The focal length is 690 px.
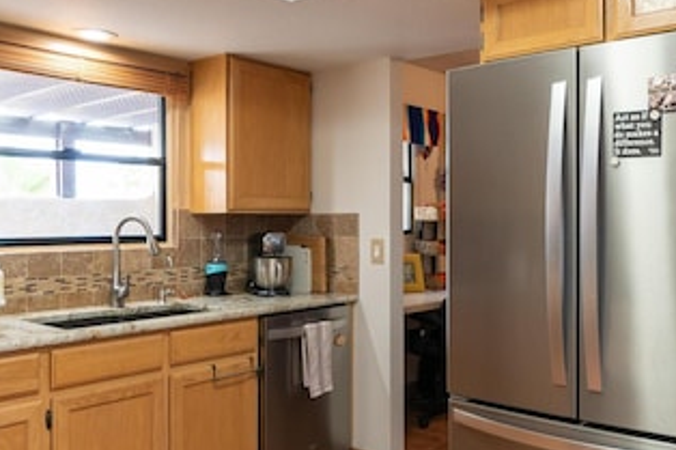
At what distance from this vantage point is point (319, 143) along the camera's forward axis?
394 cm

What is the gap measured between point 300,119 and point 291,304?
3.57 ft

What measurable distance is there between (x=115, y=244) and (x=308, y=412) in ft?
4.12

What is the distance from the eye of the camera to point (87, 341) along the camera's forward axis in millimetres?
2594

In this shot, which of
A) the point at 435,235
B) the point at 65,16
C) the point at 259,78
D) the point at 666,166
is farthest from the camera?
the point at 435,235

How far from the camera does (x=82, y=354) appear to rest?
2582mm

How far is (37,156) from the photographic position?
318 centimetres

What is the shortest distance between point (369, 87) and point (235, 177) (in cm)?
87

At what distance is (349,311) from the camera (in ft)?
12.2

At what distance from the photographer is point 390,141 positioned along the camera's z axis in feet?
11.9

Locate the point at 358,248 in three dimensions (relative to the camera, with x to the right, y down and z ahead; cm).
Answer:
(11, 13, 374)

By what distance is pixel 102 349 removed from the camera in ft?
8.67

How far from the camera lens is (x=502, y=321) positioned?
85.6 inches

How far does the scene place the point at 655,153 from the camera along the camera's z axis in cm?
188

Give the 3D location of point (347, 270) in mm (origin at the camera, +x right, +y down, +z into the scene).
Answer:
(54, 248, 3789)

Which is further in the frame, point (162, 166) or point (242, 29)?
point (162, 166)

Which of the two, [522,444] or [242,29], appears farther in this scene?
[242,29]

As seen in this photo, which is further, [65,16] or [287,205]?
[287,205]

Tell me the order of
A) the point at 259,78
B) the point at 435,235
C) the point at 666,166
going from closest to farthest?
the point at 666,166
the point at 259,78
the point at 435,235

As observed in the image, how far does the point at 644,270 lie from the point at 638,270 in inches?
0.7

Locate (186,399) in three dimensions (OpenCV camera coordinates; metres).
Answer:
(-0.65, 0.75, 2.96)

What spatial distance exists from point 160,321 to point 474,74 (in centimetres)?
158

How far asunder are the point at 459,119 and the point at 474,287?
554 mm
